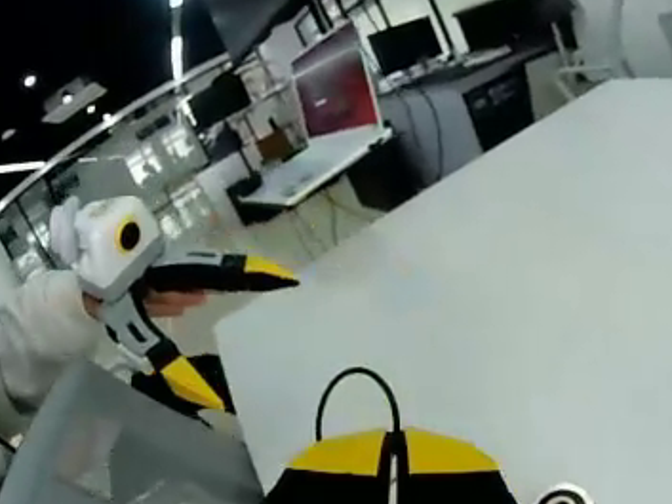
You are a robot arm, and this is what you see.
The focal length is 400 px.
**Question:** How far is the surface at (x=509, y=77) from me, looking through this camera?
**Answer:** 1979 millimetres

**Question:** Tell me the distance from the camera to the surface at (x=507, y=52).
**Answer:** 2036 millimetres

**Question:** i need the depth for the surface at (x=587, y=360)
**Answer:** 269 millimetres

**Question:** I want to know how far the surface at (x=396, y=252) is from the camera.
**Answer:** 574 millimetres

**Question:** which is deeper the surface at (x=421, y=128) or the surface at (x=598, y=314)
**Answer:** The surface at (x=421, y=128)

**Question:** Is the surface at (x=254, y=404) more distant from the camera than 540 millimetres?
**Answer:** No

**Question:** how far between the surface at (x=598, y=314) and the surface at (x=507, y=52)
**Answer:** 2280 millimetres

